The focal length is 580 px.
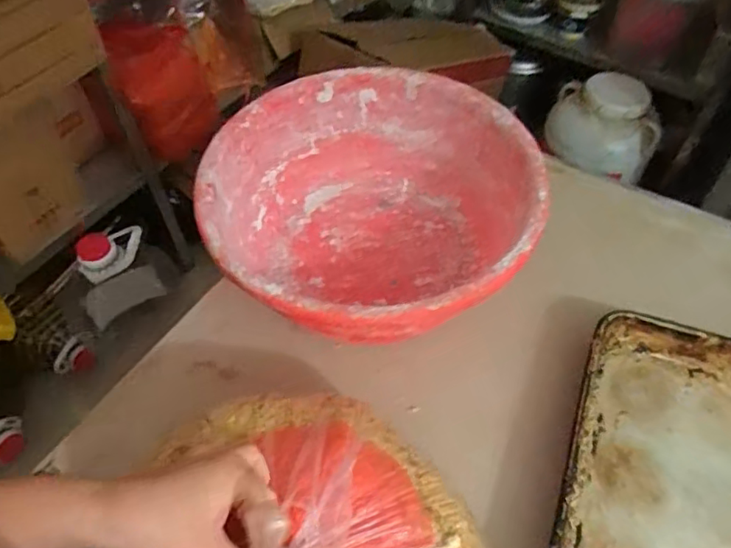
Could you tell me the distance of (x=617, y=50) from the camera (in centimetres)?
170.1

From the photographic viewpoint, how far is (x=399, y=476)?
46.1cm

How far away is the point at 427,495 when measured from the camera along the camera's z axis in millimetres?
458

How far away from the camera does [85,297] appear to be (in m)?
1.479

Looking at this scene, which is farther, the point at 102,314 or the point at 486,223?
the point at 102,314

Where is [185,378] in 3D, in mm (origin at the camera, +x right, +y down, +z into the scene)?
(-203, 118, 656)

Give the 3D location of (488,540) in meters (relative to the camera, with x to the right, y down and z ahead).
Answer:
(0.121, 0.261, 0.571)

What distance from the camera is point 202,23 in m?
1.606

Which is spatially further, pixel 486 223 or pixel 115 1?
pixel 115 1

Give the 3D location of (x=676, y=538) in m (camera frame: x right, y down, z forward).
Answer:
(0.289, 0.245, 0.540)

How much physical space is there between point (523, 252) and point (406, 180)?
290mm

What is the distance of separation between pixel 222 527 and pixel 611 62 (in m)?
1.772

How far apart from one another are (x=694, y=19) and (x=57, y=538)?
1.807 meters

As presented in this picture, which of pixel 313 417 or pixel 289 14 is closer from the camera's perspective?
pixel 313 417

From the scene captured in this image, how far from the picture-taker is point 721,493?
0.564m

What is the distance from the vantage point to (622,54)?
170.4 cm

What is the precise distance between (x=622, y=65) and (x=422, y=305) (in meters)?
1.521

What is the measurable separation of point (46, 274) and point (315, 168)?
0.894m

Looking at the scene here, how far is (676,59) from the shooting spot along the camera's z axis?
163.8 cm

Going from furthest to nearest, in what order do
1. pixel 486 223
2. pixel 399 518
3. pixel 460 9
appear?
pixel 460 9, pixel 486 223, pixel 399 518

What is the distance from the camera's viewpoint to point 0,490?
335mm

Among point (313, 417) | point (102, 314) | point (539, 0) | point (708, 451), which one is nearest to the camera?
point (313, 417)

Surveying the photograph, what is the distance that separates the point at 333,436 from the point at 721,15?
5.262ft
